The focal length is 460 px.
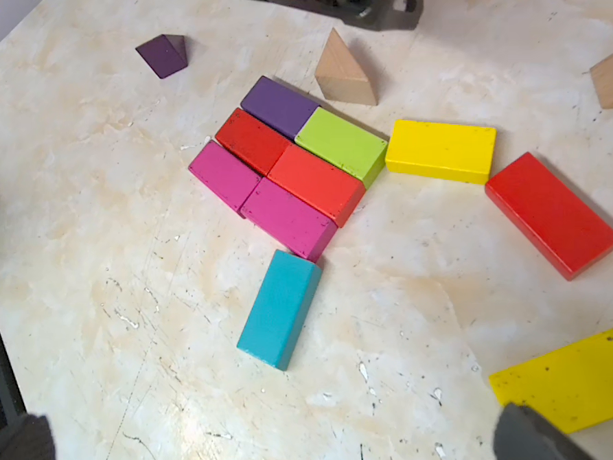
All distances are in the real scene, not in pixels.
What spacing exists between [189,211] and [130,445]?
15.0 centimetres

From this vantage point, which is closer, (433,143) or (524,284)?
(524,284)

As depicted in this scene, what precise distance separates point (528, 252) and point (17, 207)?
422 mm

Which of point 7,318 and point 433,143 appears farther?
point 7,318

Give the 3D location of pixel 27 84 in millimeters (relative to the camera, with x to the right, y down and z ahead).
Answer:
(-314, -153, 483)

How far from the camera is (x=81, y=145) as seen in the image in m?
0.42

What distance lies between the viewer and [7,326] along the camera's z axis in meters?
0.37

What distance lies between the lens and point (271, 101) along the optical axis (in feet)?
1.12

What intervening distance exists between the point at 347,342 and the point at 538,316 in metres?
0.10

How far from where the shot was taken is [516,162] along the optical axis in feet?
0.89

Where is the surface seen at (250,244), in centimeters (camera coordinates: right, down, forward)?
(-4.1, 0.7, 32.4)

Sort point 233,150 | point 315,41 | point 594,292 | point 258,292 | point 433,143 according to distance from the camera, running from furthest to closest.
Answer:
1. point 315,41
2. point 233,150
3. point 258,292
4. point 433,143
5. point 594,292

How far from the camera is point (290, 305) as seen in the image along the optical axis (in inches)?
11.17

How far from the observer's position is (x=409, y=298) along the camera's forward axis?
10.98 inches

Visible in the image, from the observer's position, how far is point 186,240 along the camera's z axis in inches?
13.47

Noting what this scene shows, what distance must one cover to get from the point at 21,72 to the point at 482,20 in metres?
0.49

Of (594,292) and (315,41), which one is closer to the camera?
(594,292)

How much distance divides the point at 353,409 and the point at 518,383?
0.278ft

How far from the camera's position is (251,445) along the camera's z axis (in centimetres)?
27.9

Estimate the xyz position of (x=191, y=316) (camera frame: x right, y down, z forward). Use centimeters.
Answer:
(-8.0, 5.3, 31.9)

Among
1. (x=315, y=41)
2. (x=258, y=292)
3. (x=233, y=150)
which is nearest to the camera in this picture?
(x=258, y=292)

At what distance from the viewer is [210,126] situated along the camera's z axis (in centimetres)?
37.4

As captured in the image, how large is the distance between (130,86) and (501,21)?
1.063 ft
